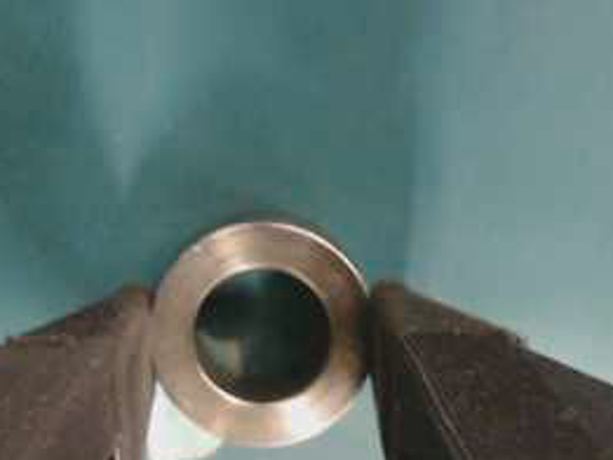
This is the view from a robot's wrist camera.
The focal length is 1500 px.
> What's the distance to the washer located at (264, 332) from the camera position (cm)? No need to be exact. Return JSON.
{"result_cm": 17}
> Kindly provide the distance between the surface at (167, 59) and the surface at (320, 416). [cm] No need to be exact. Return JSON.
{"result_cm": 4}
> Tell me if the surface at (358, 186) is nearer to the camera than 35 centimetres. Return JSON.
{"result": true}
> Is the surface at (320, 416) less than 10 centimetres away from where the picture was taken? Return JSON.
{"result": false}
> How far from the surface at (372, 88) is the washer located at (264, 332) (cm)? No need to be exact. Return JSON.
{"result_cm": 3}
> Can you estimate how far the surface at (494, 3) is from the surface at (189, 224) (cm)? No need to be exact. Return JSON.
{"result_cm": 4}
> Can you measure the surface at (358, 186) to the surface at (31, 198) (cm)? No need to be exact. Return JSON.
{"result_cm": 3}
